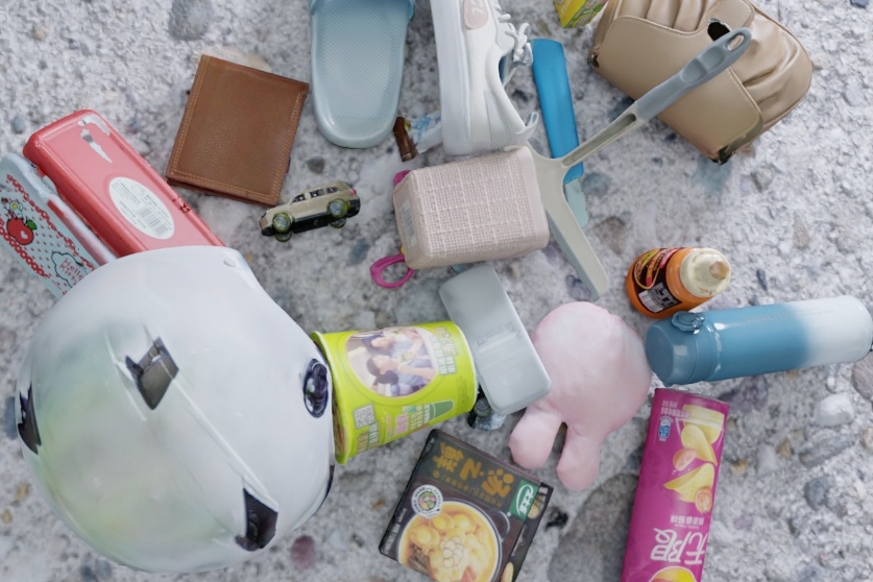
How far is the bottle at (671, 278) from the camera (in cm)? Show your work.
Endpoints: (627, 294), (728, 260)
True size ≈ 9.4 cm
Size in the image = √((728 - 627)² + (294 - 260)²) = 107 px
Focal length ≈ 960 px
Depth = focal length · true size / size in the image = 960 · 9.4 / 107 = 84.3 cm
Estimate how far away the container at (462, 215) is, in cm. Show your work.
Endpoints: (396, 227), (541, 197)
True size ≈ 13.0 cm
Size in the image = √((541 - 396)² + (227 - 197)²) = 148 px
Depth = focal length · true size / size in the image = 960 · 13.0 / 148 = 84.3 cm
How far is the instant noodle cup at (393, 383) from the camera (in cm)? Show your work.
Endpoints: (332, 399), (475, 371)
True size ≈ 12.3 cm
Size in the image = √((475 - 332)² + (399 - 371)²) = 146 px
Depth = focal length · true size / size in the image = 960 · 12.3 / 146 = 80.9 cm
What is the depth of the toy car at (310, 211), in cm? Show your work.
Endpoints: (259, 226), (360, 199)
True size ≈ 9.2 cm
Size in the image = √((360 - 259)² + (226 - 199)²) = 105 px
Depth = focal length · true size / size in the image = 960 · 9.2 / 105 = 84.1 cm
